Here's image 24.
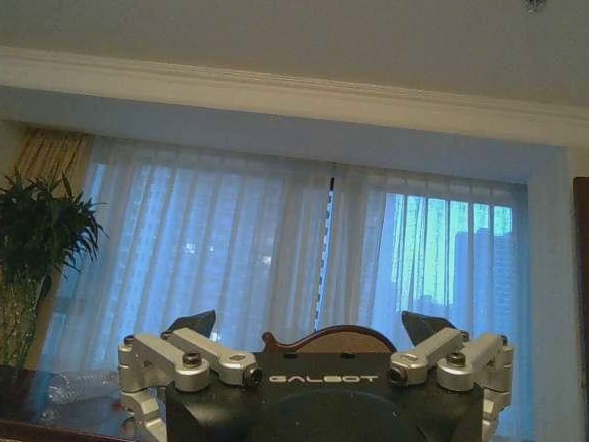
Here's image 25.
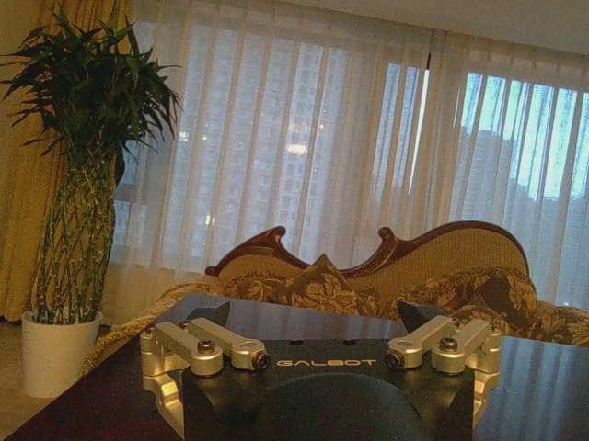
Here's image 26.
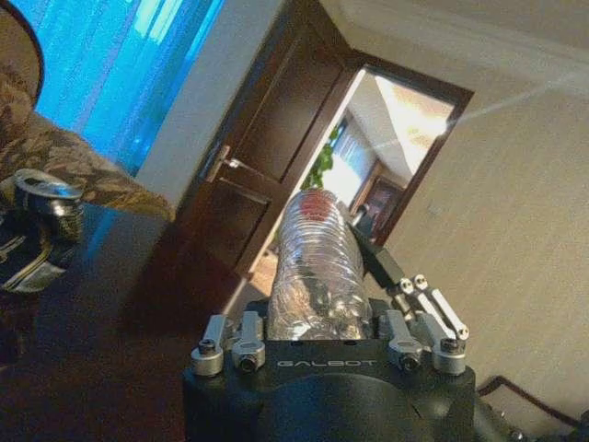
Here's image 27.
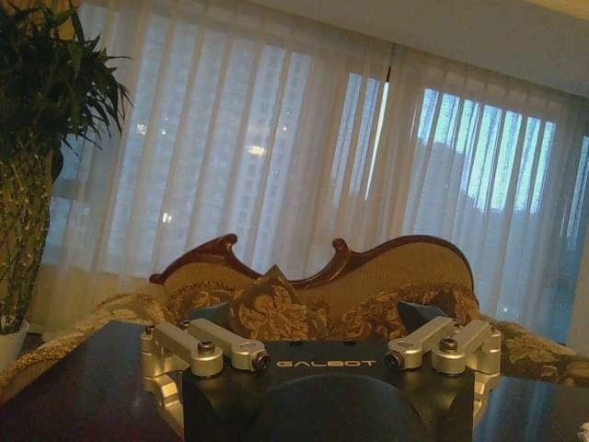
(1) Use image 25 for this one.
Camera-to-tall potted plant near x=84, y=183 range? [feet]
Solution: approximately 5.4 feet
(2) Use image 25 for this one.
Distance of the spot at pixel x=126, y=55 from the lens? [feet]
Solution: approximately 5.2 feet
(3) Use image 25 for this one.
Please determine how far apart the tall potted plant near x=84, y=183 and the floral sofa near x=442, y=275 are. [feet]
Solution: approximately 5.7 feet
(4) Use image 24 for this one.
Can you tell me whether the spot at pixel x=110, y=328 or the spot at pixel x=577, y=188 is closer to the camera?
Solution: the spot at pixel x=577, y=188
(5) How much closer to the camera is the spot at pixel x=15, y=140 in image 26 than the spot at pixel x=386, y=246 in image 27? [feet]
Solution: 2.0 feet
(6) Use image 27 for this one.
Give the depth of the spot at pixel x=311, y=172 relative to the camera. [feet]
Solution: approximately 8.2 feet
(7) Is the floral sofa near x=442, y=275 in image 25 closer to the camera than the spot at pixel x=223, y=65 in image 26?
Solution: yep
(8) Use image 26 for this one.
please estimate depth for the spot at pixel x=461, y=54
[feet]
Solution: approximately 7.8 feet
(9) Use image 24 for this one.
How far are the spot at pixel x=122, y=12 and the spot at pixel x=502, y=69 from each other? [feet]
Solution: approximately 6.6 feet
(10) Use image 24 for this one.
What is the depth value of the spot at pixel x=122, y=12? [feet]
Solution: approximately 6.7 feet
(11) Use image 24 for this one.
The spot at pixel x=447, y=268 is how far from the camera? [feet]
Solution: approximately 9.9 feet
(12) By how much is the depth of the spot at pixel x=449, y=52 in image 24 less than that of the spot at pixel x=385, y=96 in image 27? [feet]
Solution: 1.8 feet
